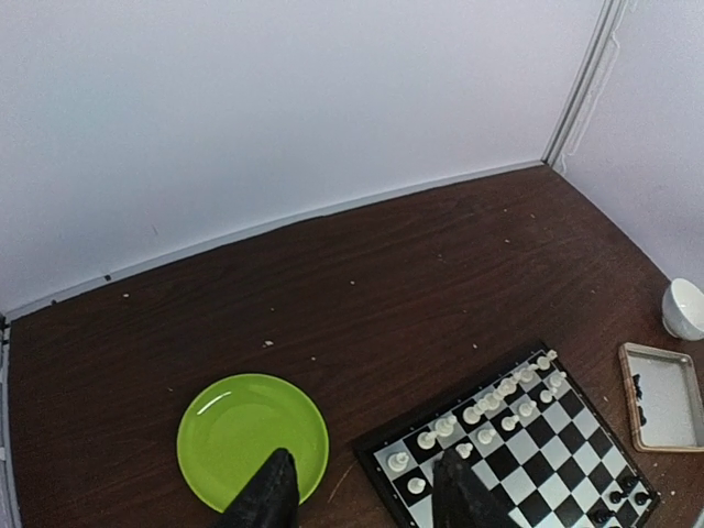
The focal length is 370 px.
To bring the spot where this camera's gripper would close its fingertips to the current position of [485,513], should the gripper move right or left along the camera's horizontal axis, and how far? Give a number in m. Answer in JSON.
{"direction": "right", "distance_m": 0.023}

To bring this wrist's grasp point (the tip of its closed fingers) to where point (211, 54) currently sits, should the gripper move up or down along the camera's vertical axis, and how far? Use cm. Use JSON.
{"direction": "up", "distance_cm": 29.8}

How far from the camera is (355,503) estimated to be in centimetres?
31.2

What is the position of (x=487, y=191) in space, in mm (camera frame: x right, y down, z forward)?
(242, -160, 673)

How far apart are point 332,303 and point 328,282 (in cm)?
3.4

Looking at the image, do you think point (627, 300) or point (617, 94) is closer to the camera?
point (627, 300)

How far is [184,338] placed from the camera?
405 millimetres

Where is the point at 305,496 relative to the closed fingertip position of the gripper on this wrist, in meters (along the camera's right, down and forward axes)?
(-0.053, 0.150, 0.203)

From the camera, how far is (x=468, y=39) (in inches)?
18.95

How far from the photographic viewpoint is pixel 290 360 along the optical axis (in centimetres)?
40.7

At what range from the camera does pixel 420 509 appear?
30.0cm

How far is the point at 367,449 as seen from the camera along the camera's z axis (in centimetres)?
33.6

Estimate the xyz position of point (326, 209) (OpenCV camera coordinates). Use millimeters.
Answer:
(-58, -105, 586)

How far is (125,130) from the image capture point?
34.5 cm

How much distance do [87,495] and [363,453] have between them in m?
0.299

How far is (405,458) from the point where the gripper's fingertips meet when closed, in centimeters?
25.5

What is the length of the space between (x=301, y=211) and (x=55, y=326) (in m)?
0.413

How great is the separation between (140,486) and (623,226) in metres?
1.000

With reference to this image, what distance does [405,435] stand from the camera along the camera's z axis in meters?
0.349

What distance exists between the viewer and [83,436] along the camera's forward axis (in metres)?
0.303

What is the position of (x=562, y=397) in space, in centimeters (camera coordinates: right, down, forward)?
(24.4, 14.9, 39.0)

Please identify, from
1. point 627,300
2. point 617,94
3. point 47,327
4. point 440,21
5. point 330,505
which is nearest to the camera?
point 330,505

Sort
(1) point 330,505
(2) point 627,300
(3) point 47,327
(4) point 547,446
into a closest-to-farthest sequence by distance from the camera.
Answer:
(1) point 330,505
(4) point 547,446
(3) point 47,327
(2) point 627,300

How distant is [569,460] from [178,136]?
59.2cm

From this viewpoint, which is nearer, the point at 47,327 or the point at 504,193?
the point at 47,327

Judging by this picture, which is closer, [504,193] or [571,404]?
[571,404]

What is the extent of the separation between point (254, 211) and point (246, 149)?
108 mm
